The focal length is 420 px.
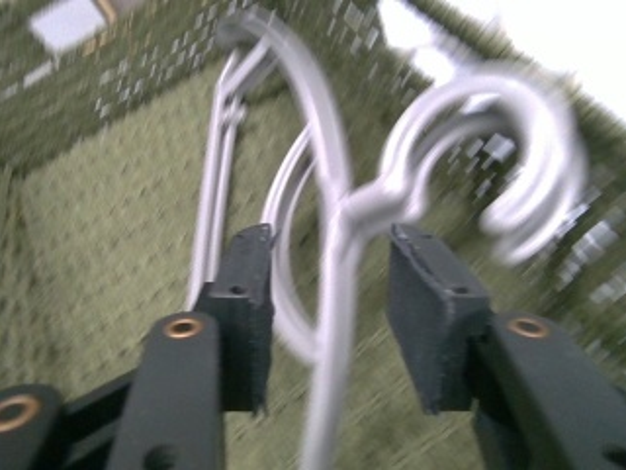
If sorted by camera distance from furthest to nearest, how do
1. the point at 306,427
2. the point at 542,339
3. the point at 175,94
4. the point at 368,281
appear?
the point at 175,94 > the point at 368,281 > the point at 306,427 > the point at 542,339

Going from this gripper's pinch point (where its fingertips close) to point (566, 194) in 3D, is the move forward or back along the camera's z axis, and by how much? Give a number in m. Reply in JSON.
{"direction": "forward", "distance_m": 0.019}

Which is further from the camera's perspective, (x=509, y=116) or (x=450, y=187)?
(x=450, y=187)

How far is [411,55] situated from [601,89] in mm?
145

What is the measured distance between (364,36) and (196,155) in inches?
5.38

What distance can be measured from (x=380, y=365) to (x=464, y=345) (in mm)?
147

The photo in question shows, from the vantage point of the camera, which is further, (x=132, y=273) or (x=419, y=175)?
(x=132, y=273)

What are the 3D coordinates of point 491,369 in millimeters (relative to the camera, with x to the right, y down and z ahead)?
(28, 21, 68)

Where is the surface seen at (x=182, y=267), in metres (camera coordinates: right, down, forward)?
(-0.081, 0.020, 0.257)

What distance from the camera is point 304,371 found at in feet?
0.72

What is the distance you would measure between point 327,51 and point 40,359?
10.24 inches

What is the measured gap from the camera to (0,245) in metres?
0.25

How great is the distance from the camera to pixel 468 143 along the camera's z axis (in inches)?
8.00

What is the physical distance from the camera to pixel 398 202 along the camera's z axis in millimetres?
164

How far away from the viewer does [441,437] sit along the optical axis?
19.7 cm

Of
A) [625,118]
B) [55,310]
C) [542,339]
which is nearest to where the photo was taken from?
[542,339]

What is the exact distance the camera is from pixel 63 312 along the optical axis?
0.26 m

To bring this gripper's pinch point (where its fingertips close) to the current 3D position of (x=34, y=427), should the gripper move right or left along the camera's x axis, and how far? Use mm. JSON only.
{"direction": "left", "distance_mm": 39}

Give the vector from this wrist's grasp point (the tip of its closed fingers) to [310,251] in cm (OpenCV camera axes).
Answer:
(-0.5, 0.3, 13.4)

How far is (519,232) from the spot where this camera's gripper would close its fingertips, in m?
0.06

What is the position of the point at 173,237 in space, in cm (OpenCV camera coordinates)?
(-9.0, 0.2, 26.8)

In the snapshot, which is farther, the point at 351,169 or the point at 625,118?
the point at 351,169

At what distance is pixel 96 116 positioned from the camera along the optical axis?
31.3 centimetres

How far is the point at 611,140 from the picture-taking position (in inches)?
5.18

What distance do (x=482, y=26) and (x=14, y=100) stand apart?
0.29 metres

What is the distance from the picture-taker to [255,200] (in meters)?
0.27

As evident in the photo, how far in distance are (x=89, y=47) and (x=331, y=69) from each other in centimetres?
16.8
